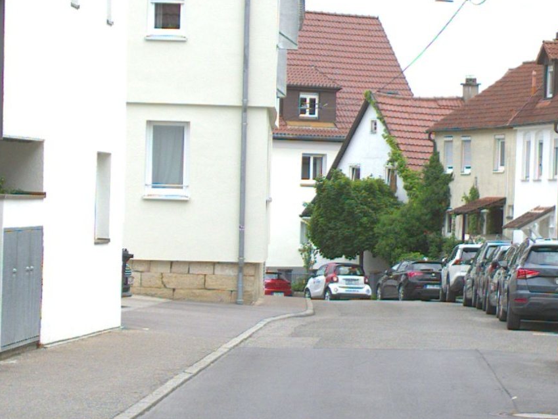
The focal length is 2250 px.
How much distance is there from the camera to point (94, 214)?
88.0 feet

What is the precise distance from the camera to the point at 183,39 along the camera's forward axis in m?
43.1

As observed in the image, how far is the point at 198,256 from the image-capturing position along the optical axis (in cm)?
4323

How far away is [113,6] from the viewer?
2756 centimetres

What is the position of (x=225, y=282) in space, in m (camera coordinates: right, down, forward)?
(-1.03, 1.39, 43.37)

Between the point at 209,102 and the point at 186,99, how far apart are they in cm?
44

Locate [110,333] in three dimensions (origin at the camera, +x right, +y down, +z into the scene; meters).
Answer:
(-2.11, 1.54, 28.19)

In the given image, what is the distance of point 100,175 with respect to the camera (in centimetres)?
2703

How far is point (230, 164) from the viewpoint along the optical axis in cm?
4322

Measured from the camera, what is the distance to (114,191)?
28.0 metres

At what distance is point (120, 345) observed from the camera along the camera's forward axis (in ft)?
86.3

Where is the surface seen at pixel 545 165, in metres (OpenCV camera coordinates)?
(9.18, -1.51, 77.58)

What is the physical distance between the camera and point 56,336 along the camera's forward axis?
2460 centimetres
